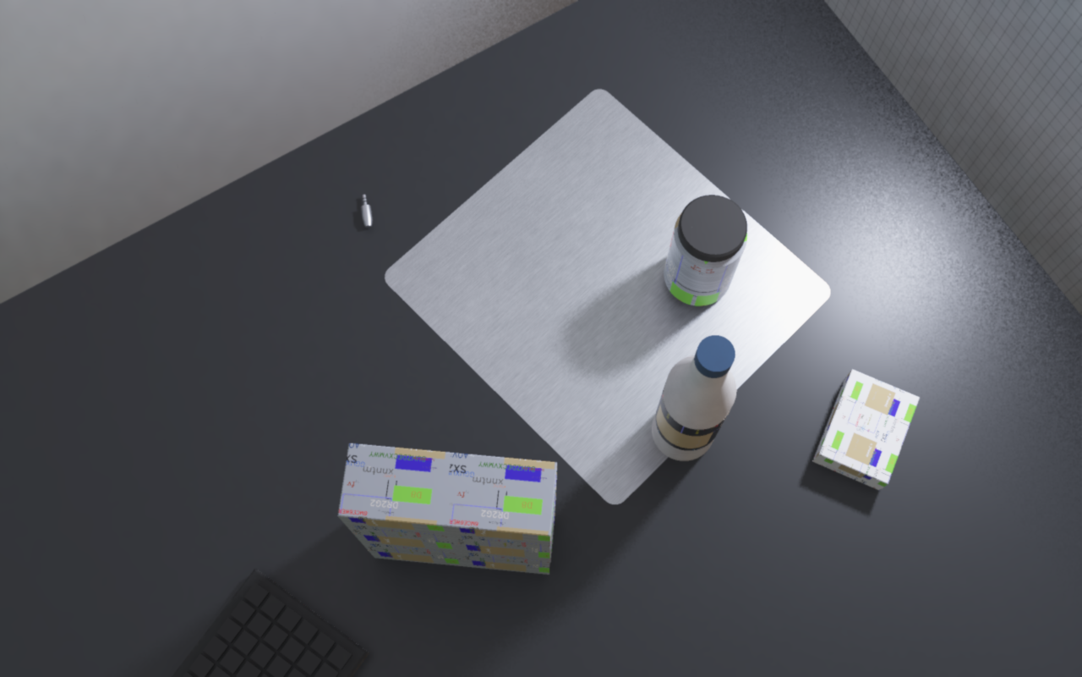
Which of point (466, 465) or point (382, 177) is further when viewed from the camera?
point (382, 177)

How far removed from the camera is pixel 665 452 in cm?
110.7

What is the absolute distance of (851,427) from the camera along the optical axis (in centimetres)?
109.4

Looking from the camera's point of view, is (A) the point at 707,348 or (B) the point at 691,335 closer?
(A) the point at 707,348

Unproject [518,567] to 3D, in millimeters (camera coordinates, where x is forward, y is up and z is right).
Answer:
(1054, -205, -20)

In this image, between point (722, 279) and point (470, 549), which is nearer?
point (470, 549)

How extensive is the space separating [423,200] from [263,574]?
1.322ft

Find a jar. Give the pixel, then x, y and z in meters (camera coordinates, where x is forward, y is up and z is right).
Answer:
[705, 250], at (1.052, 0.079, 0.147)

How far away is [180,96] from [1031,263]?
1.003m

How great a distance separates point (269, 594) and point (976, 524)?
0.655 m

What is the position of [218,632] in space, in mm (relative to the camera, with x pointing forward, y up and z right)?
(1046, -262, -288)

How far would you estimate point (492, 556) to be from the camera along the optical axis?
3.304ft

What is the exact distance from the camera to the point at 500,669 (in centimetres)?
105.1

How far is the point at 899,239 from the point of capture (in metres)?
1.189

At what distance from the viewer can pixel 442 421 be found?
112.8 cm

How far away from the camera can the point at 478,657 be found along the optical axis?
1055 millimetres

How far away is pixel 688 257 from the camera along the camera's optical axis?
42.13 inches

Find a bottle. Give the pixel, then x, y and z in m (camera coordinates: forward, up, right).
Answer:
(696, 400), at (0.962, -0.051, 0.127)

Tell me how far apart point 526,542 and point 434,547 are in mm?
109
